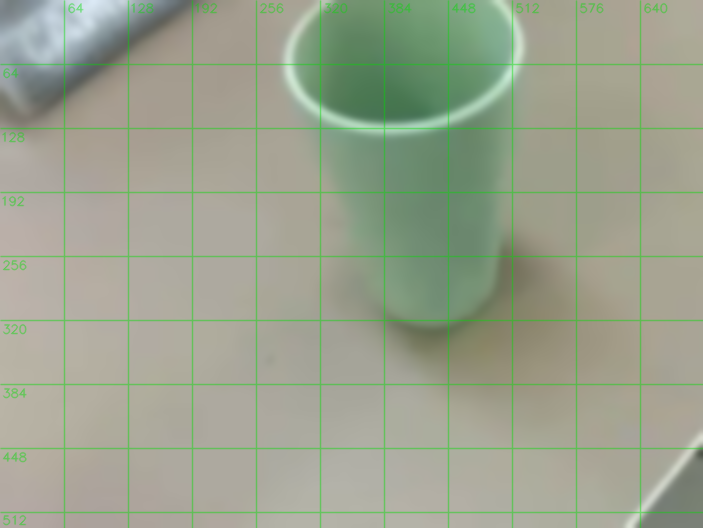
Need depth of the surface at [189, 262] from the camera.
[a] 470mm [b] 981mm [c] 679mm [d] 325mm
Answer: a
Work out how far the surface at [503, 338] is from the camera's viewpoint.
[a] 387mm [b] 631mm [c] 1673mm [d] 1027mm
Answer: a
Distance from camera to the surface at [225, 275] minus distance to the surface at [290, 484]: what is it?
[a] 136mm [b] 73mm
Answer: b
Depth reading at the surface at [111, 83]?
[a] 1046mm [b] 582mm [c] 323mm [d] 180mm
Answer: b
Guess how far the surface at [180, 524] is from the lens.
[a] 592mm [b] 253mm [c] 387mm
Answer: c
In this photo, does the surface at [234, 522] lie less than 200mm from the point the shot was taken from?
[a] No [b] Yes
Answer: a
